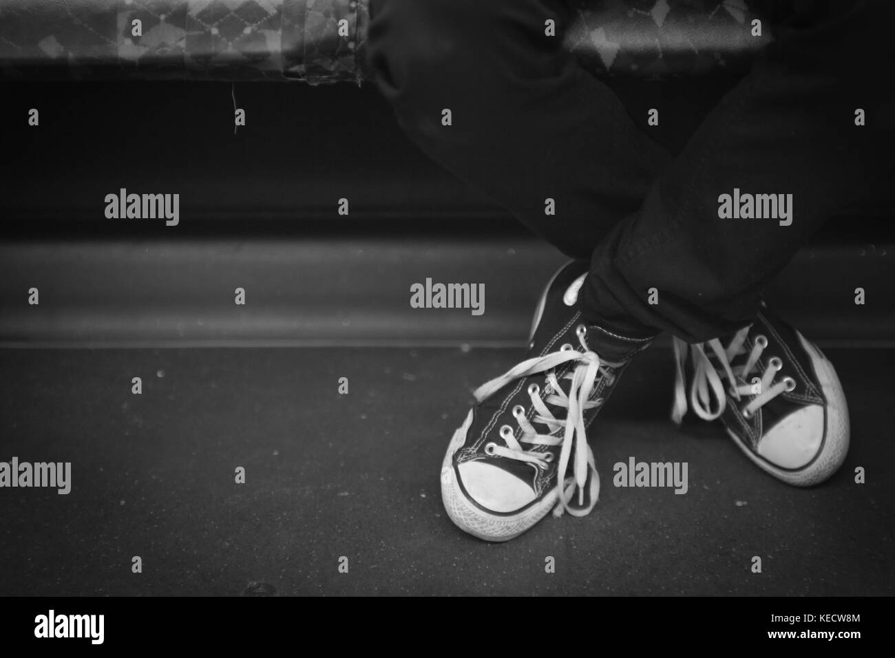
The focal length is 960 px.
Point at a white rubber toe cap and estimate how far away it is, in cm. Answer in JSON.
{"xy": [494, 487], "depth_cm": 80.5}
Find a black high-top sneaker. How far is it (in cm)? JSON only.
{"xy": [535, 423], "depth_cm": 84.4}
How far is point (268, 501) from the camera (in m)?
0.85
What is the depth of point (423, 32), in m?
0.75
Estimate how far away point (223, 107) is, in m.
1.12
